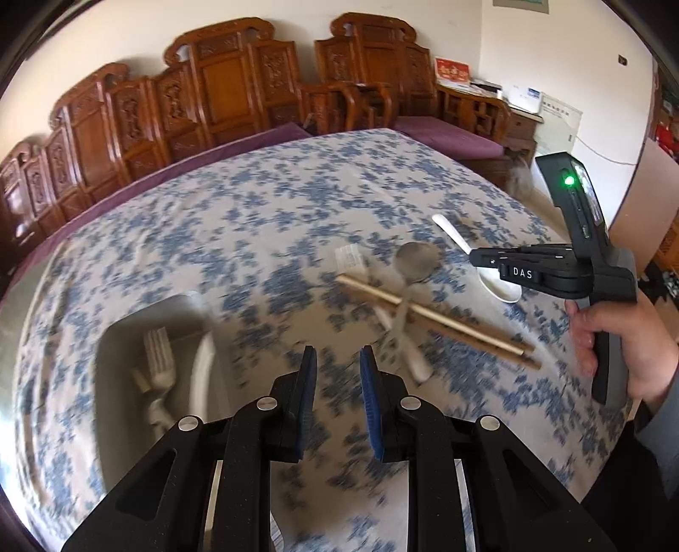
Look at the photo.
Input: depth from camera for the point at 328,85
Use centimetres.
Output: 68.6
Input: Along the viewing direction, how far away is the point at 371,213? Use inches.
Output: 13.5
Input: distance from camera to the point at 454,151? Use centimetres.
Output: 81.1
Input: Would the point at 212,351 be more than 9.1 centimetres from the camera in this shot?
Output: yes
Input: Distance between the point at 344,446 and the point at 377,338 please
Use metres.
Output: 0.096
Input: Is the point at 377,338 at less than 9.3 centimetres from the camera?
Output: no
